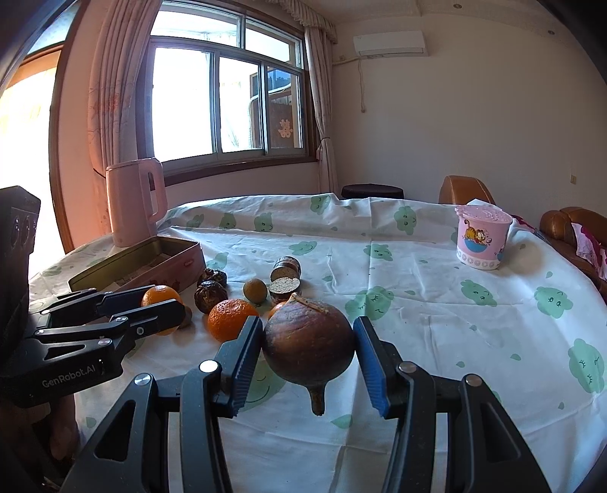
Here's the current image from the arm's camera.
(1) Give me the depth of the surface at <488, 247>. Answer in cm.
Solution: about 26.9 centimeters
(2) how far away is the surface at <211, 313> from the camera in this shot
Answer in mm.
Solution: about 187 millimeters
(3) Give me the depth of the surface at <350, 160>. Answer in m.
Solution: about 2.428 meters
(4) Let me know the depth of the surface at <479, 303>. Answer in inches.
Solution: about 8.6 inches
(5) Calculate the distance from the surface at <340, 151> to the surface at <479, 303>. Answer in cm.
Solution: about 258.7 centimeters
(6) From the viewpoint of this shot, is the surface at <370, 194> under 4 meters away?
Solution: yes
